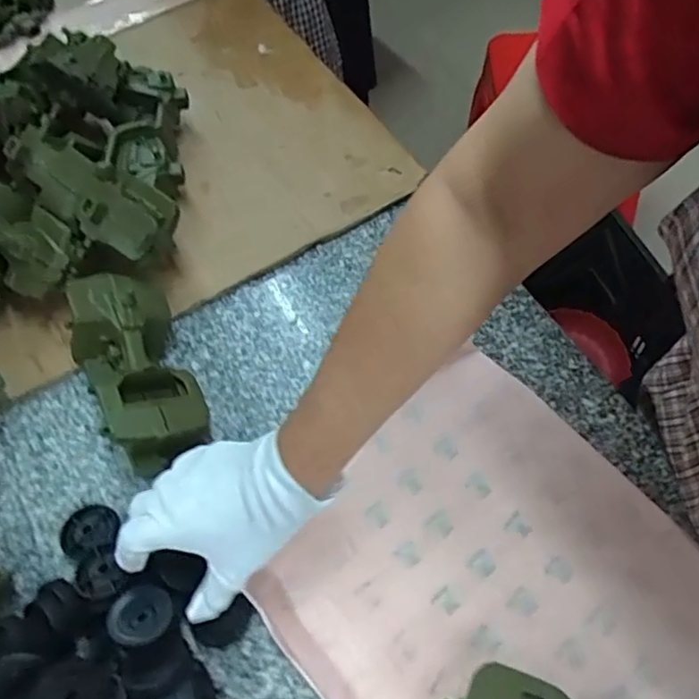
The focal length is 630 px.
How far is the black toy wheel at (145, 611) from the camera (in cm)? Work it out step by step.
Edge pixels: (106, 616), (175, 615)
Actual size ≈ 4.9 cm
Size in the image = √((175 − 106)² + (616 − 615)²) = 69 px
Depth = focal length × actual size ÷ size in the image = 630 × 4.9 ÷ 69 = 44.7 cm
